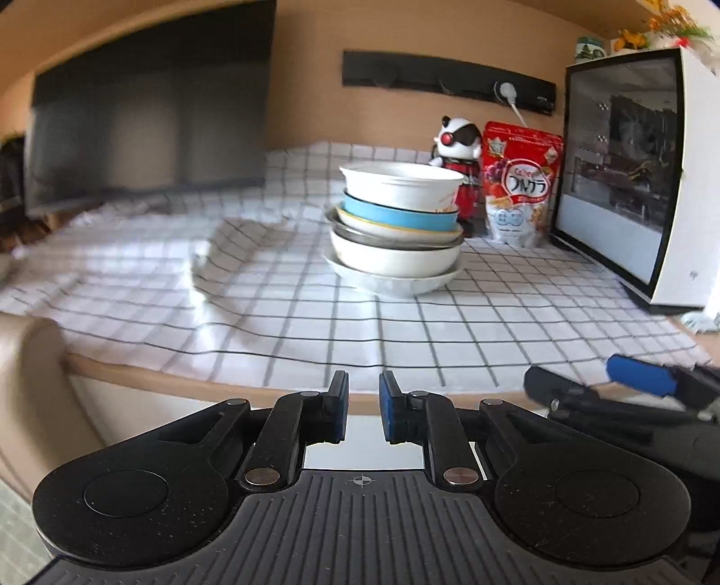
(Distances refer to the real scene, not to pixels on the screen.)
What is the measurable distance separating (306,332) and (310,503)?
284mm

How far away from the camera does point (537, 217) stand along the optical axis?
620mm

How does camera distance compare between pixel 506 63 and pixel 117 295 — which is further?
pixel 506 63

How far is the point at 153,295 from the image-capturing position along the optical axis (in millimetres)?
383

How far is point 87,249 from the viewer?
0.46 meters

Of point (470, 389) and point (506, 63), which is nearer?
point (470, 389)

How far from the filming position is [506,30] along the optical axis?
0.55 metres

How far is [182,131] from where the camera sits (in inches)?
22.15

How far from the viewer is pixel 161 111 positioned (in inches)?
21.43

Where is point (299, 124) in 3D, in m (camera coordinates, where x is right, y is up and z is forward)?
(-0.140, 0.382, 0.671)

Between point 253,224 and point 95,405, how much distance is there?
43.9cm

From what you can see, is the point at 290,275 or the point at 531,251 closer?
the point at 290,275

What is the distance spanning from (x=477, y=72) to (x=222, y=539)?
0.82 m

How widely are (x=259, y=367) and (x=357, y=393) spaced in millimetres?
87

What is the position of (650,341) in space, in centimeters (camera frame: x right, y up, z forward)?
(38.9, -6.0, 32.6)

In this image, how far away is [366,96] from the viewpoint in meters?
0.65

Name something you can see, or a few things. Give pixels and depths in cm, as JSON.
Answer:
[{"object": "checked tablecloth", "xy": [315, 323], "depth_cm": 34.7}, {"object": "wide white plate", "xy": [392, 281], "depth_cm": 37.5}, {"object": "white bowl", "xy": [403, 186], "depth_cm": 33.7}]

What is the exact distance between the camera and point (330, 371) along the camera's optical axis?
0.28 meters
